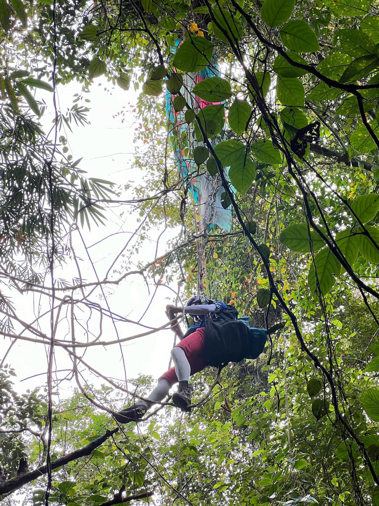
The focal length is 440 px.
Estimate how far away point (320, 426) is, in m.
3.277
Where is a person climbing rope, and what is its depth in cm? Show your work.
Pixel: (199, 350)
Edges: (119, 422), (237, 316)
Apparent size = √((237 − 119)² + (422 − 316)²) = 159 px
True size ≈ 134.6 cm
Distance from the camera = focal length × true size ÷ apparent size = 440 × 134.6 ÷ 159 = 372.5 cm
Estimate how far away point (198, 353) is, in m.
3.766
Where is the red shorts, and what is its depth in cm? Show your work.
Pixel: (191, 354)
Edges: (171, 385), (204, 328)
Apparent size = √((204 − 171)² + (385 − 328)²) = 66 px
True size ≈ 56.0 cm
Distance from the camera = focal length × true size ÷ apparent size = 440 × 56.0 ÷ 66 = 373.3 cm
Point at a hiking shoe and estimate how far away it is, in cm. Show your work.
Pixel: (131, 414)
Edges: (115, 419), (147, 408)
Apparent size = √((147 − 115)² + (419 − 408)²) = 34 px
True size ≈ 23.5 cm
Distance from the camera = focal length × true size ÷ apparent size = 440 × 23.5 ÷ 34 = 304.1 cm
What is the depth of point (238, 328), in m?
3.726
